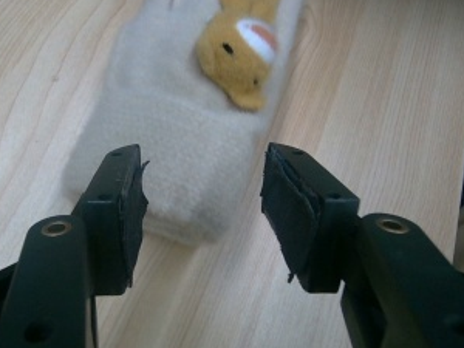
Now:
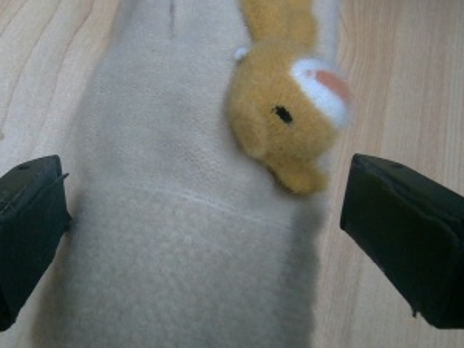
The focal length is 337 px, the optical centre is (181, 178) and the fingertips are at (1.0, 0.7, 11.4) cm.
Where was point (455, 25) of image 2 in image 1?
[409, 23]
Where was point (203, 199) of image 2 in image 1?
[176, 99]
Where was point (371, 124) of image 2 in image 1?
[327, 88]
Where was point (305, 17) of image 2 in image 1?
[266, 3]
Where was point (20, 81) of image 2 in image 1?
[73, 45]
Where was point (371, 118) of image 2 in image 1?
[327, 84]
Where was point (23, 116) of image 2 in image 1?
[72, 68]
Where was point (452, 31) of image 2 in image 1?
[406, 27]
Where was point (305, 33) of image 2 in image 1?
[262, 13]
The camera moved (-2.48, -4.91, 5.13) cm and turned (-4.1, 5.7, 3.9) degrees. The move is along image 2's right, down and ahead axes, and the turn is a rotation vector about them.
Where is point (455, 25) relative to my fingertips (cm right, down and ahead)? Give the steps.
In image 1: (409, 23)
Lens distortion: small
With the camera's turn undone = (409, 23) rotated by (4.1, -5.7, -3.9) degrees = (359, -11)
Disparity in x = 359 - 455 = -96 px
Pixels from centre = 359 - 181 = 178 px
Depth = (focal length * move right - pixels from centre * move ahead) / disparity = (337 * (-2.48) - 178 * 5.13) / (-96) = (-835.76 - 913.14) / (-96) = -1748.9 / (-96) = 18.2 cm
Right of the camera ≈ 15.0 cm
Down from the camera ≈ -8.3 cm
From the fingertips = (right, down, depth) - fingertips = (15.0, -8.3, 18.2) - (1.0, 0.7, 11.4) = (14.0, -9.0, 6.8) cm
Between the fingers? no
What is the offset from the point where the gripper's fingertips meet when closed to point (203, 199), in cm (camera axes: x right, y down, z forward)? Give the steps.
In image 1: (176, 99)
Lens distortion: small
With the camera's turn undone = (176, 99) rotated by (4.1, -5.7, -3.9) degrees = (136, 74)
Disparity in y = 74 - 199 = -125 px
Pixels from centre = 74 - 178 = -104 px
Depth = (focal length * move down - pixels from centre * move ahead) / disparity = (337 * (-4.91) - (-104) * 5.13) / (-125) = (-1654.67 - (-533.52)) / (-125) = -1121.15 / (-125) = 9.0 cm
Right of the camera = (x - centre x) * depth / focal length = (203 - 181) * 9.0 / 337 = 0.6 cm
Down from the camera = (y - centre y) * depth / focal length = (199 - 178) * 9.0 / 337 = 0.6 cm
From the fingertips = (right, down, depth) - fingertips = (0.6, 0.6, 9.0) - (1.0, 0.7, 11.4) = (-0.4, -0.1, -2.4) cm
Between the fingers? yes
